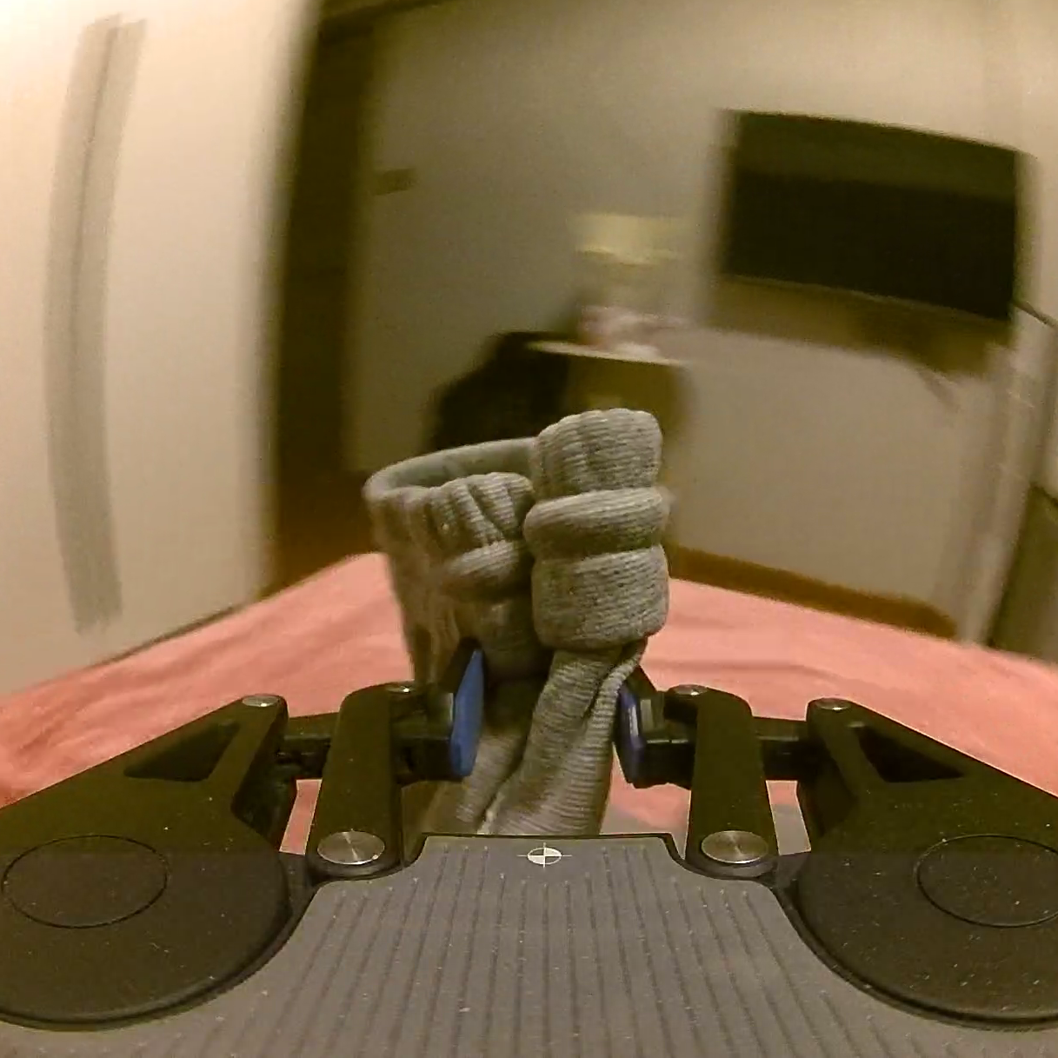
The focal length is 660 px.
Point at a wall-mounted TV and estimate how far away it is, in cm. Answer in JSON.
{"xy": [832, 204], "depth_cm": 166.1}
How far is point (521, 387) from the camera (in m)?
2.019
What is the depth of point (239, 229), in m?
1.204
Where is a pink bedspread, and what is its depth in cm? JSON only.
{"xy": [986, 702], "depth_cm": 52.0}
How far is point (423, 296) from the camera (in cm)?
235.3
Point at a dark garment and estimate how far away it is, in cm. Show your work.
Location: (513, 392)
Endpoints: (436, 396), (565, 377)
Span in pixels = sqrt((565 - 436)^2 + (396 - 377)^2) = 130 px
Actual span ≈ 41.4 cm
Distance = focal length * actual span / span in pixels = 660 * 41.4 / 130 = 210.2 cm
